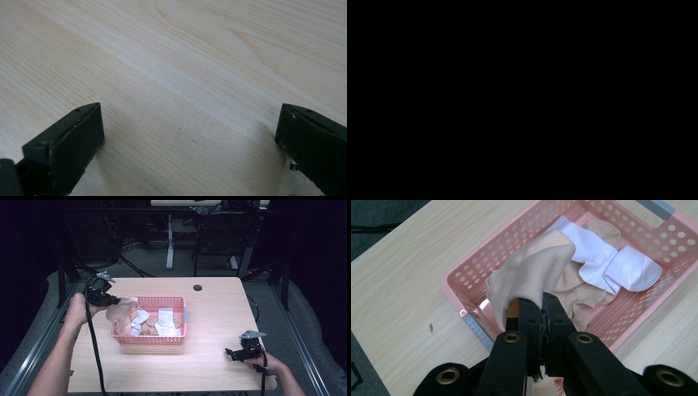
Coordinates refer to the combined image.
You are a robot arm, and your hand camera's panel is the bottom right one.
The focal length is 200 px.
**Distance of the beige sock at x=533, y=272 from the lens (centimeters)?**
Approx. 12.2 centimeters.

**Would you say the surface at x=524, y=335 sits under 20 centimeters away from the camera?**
Yes.

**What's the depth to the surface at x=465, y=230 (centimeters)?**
Approx. 37.2 centimeters.

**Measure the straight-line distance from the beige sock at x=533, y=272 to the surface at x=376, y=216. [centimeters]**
Approx. 153.9 centimeters.

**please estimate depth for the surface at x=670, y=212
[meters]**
Approx. 0.261 meters.

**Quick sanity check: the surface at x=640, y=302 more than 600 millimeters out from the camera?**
No.

